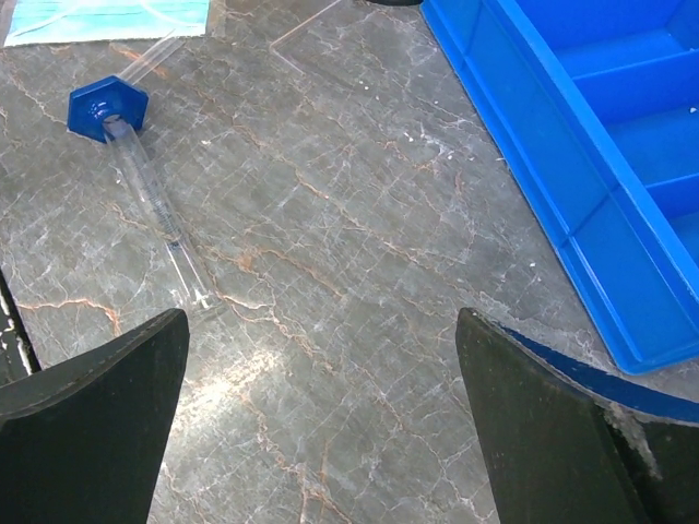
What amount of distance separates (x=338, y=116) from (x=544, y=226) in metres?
0.168

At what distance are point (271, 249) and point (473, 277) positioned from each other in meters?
0.131

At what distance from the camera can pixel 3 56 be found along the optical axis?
382 millimetres

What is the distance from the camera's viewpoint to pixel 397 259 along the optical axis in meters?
0.307

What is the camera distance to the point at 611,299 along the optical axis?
274mm

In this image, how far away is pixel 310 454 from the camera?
254mm

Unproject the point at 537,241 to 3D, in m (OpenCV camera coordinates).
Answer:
(0.123, -0.013, 0.315)

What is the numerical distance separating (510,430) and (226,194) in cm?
26.4

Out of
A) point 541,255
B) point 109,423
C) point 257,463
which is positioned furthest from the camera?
point 541,255

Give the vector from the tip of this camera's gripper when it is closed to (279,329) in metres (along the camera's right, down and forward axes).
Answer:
(-0.034, 0.023, 0.135)

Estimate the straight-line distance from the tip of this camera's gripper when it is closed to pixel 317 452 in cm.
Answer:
13.6

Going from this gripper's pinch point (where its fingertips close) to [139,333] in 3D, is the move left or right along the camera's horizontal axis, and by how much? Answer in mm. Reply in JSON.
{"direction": "left", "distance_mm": 44}

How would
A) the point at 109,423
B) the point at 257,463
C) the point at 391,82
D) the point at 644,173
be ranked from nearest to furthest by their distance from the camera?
the point at 109,423
the point at 257,463
the point at 644,173
the point at 391,82

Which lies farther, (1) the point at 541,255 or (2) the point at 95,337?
(1) the point at 541,255

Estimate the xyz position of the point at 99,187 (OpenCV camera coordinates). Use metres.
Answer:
(-0.178, -0.053, 0.326)

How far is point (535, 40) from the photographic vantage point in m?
0.274

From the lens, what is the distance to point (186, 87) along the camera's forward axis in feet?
1.212

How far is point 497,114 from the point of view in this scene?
338 mm

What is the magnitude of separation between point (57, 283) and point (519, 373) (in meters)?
0.295

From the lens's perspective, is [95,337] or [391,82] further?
[391,82]

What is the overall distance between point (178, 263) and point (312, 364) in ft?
0.359

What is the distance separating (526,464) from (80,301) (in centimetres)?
28.0

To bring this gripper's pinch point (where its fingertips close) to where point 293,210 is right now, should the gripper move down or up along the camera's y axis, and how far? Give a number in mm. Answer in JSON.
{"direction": "up", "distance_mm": 53}

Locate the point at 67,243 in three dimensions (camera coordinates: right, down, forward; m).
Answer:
(-0.189, -0.012, 0.306)

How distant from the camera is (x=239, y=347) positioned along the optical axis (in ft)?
0.913

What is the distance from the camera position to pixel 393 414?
26.4cm

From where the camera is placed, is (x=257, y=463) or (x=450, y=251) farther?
(x=450, y=251)
